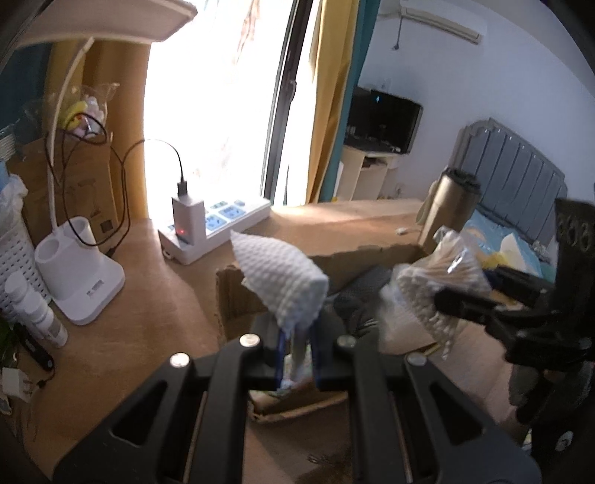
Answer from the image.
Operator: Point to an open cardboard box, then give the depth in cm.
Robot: (238, 298), 20cm
